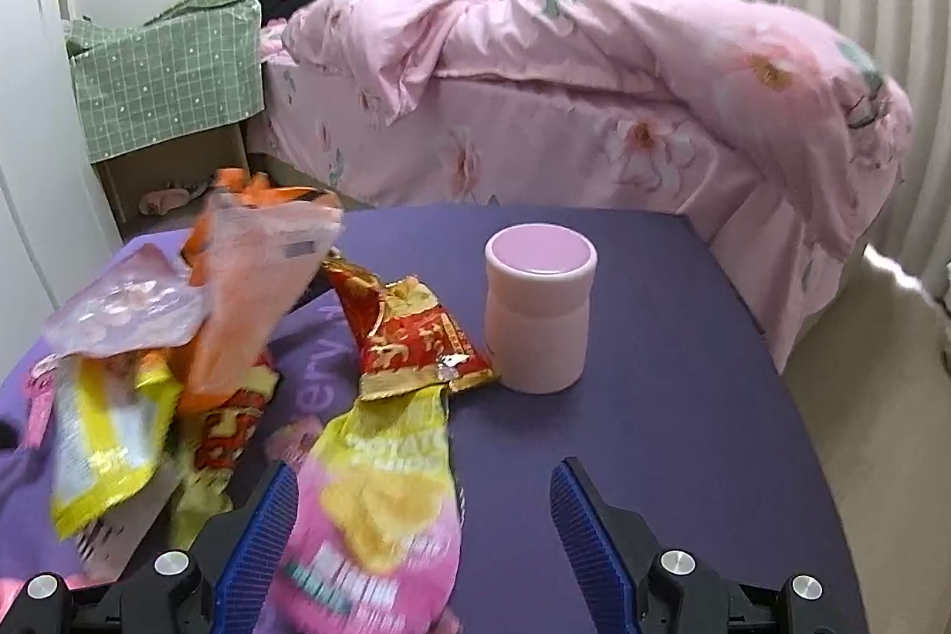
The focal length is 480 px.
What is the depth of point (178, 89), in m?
1.35
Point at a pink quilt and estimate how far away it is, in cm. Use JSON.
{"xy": [738, 116], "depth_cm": 28.5}
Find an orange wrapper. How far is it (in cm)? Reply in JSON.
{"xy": [412, 347], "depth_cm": 21.2}
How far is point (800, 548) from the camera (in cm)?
14.2
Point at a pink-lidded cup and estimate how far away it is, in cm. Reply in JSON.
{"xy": [540, 266], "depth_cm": 19.3}
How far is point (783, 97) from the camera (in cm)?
23.9
